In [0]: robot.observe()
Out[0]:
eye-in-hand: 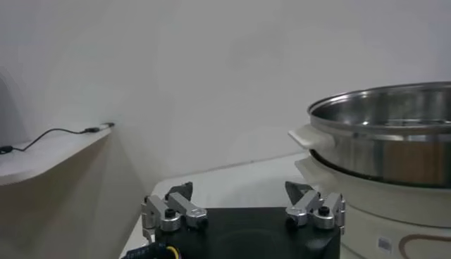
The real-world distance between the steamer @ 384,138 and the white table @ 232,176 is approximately 489 millimetres.
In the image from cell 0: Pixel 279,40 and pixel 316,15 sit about 127 millimetres from each other.
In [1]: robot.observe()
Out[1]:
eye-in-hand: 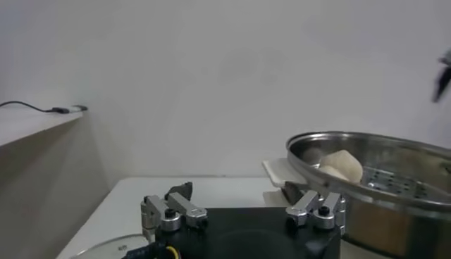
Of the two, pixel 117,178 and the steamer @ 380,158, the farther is pixel 117,178.
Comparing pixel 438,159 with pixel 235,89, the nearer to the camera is pixel 438,159.
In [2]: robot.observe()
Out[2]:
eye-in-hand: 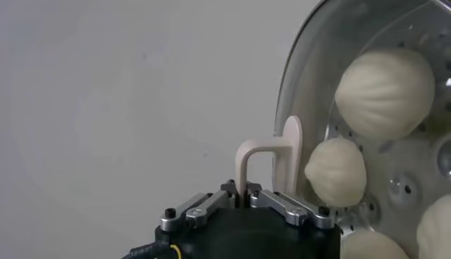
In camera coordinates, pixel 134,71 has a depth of 519 millimetres.
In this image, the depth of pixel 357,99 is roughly 182 millimetres.
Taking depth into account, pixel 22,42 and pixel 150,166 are 381 millimetres apart.
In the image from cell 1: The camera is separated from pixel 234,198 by 639 millimetres.
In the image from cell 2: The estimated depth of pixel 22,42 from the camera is 490 millimetres.
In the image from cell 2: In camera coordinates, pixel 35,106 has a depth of 515 millimetres.
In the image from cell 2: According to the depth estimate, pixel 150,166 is 561 millimetres from the camera.
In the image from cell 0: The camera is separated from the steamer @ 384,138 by 269 millimetres.
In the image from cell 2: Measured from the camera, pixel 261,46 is 532 millimetres away.
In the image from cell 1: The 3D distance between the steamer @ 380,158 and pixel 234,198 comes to 362 millimetres.
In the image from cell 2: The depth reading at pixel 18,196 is 549 millimetres.
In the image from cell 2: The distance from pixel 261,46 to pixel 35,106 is 529 millimetres.
